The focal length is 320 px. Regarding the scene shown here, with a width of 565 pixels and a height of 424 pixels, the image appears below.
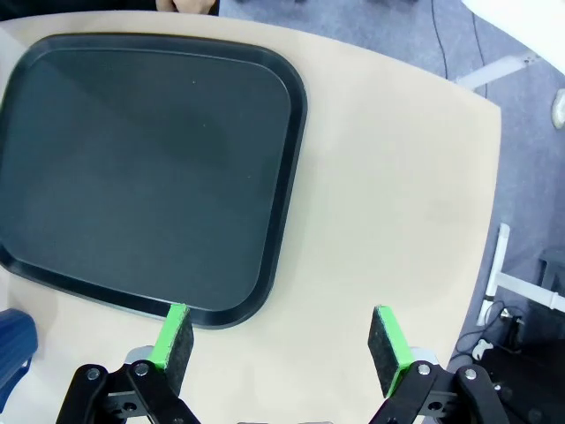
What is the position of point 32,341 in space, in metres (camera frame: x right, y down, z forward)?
(-0.298, 0.144, 0.272)

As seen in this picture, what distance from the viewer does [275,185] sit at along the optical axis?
29.4 centimetres

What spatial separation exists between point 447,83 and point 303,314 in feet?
0.994

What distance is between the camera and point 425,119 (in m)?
0.309

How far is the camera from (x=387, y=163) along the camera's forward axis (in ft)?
1.012

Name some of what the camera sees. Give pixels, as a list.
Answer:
- mug [14, 347]

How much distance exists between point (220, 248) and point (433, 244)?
0.740ft

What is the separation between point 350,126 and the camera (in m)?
0.302

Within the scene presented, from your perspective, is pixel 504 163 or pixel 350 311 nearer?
pixel 350 311

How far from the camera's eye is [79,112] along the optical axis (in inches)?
10.55

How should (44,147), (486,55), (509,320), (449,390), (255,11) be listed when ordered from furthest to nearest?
1. (509,320)
2. (486,55)
3. (255,11)
4. (44,147)
5. (449,390)

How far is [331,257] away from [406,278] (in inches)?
3.52

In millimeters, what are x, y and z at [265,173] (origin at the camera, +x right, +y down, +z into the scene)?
(-17, -43, 292)

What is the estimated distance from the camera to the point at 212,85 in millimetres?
281

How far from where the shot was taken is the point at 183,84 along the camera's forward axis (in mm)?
278

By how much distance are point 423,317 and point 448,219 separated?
115 mm

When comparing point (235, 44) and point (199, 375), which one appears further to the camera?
point (199, 375)

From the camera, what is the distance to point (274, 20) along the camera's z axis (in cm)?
109.9
